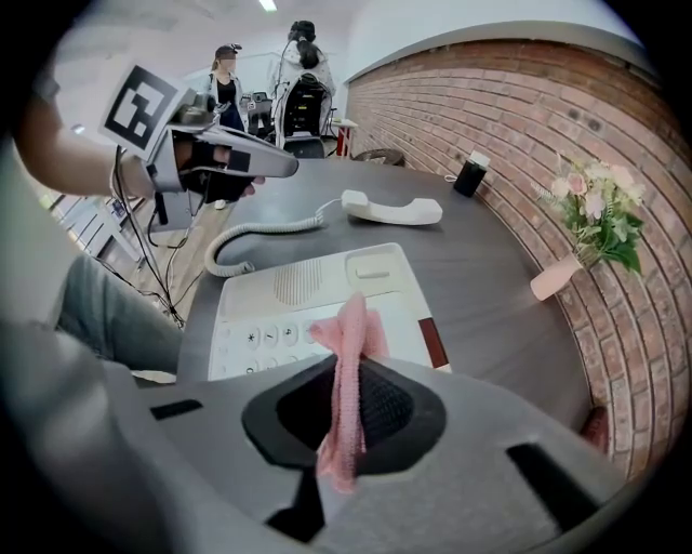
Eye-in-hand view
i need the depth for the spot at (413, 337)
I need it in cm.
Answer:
11.4 cm.
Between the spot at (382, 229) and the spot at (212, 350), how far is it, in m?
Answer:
0.304 m.
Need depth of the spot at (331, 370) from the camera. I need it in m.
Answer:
0.090 m.
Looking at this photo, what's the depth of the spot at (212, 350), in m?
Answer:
0.123 m.
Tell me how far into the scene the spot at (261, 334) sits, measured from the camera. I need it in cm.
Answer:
12.9 cm.
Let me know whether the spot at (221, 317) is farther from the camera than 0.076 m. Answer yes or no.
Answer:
Yes.
